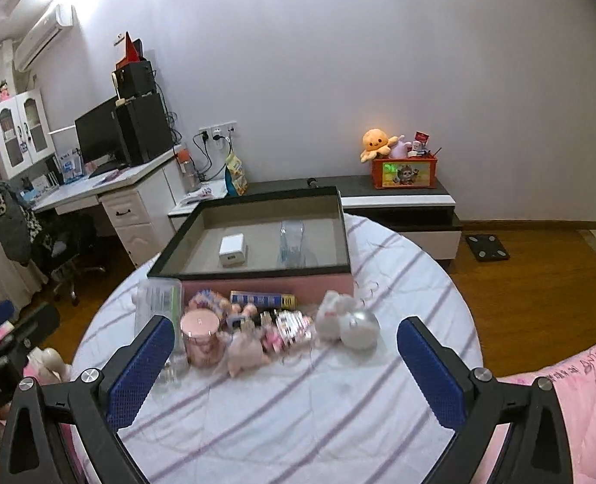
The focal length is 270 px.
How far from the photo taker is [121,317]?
0.341m

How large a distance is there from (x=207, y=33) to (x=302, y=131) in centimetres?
81.2

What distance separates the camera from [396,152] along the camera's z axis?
3.922 ft

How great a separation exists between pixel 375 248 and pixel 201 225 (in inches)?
13.20

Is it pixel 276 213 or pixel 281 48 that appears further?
pixel 281 48

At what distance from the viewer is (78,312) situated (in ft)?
4.405

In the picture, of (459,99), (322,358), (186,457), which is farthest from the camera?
(459,99)

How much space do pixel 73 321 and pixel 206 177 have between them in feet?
4.472

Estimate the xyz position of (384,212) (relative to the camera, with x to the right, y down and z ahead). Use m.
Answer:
(0.408, -0.138, 1.209)

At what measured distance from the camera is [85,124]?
125.9cm

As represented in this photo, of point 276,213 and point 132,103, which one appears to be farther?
point 132,103

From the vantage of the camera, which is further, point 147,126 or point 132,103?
point 147,126

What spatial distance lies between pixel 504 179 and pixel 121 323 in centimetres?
196.8

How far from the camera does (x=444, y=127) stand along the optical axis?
1.245 metres

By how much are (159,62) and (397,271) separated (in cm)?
169.9

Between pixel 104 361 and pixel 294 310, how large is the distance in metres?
0.277

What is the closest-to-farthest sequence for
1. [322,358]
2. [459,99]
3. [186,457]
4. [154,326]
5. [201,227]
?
[154,326]
[186,457]
[322,358]
[201,227]
[459,99]

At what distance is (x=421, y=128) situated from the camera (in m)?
1.277

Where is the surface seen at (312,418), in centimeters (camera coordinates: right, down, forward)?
(1.6, 16.4, 20.9)

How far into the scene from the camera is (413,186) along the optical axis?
125.3 cm

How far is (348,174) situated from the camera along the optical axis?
1.492m

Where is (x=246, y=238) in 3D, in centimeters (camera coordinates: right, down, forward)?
(-9.2, -0.5, 47.6)

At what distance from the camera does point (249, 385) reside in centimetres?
24.8
